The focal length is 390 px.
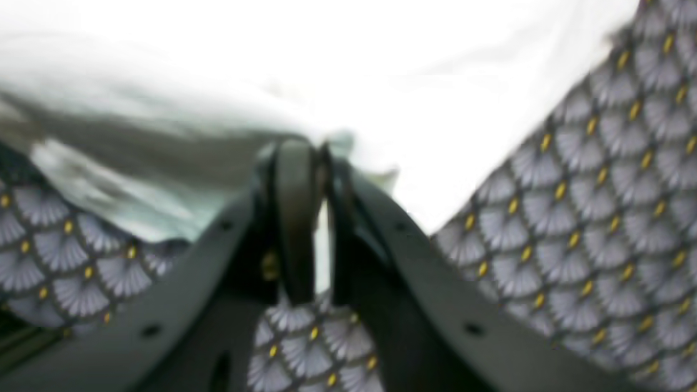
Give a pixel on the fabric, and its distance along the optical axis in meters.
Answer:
[287, 23], 0.196 meters

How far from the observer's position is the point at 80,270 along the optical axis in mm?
211

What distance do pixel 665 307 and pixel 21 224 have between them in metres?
0.38

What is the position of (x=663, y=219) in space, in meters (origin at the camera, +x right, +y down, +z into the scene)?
(0.186, 0.014, 0.247)

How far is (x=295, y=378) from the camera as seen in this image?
0.760 ft

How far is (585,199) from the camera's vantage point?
242 millimetres

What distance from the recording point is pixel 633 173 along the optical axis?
9.59 inches

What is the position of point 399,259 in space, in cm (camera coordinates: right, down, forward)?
(0.9, 1.2, 7.3)

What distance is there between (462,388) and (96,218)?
223 millimetres

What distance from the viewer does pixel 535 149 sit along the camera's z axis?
0.778 ft

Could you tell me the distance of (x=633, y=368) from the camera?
0.25m

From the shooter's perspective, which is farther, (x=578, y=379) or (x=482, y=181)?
(x=482, y=181)

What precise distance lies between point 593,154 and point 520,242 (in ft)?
0.22

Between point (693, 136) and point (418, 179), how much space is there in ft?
0.56

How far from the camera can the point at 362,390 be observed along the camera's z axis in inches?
9.29

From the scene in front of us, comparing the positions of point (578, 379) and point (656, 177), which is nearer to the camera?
point (578, 379)

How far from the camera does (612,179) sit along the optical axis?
24.3 cm

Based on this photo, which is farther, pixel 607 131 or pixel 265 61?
pixel 607 131
